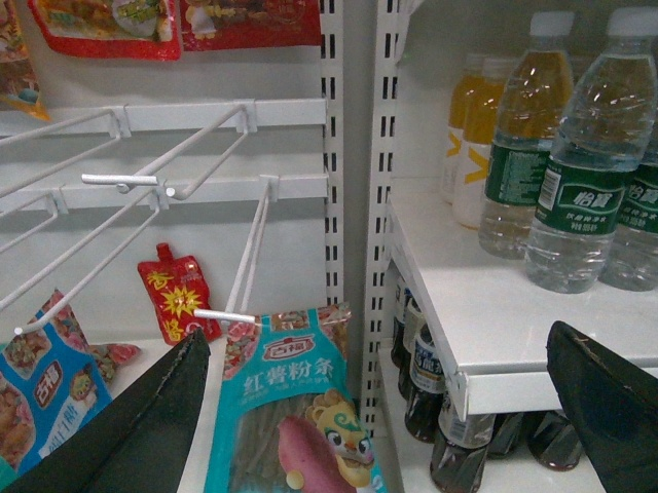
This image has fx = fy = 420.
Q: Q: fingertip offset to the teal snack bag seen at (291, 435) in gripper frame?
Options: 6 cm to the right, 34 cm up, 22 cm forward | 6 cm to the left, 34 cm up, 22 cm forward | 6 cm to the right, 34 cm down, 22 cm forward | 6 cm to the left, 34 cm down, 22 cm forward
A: 6 cm to the left, 34 cm down, 22 cm forward
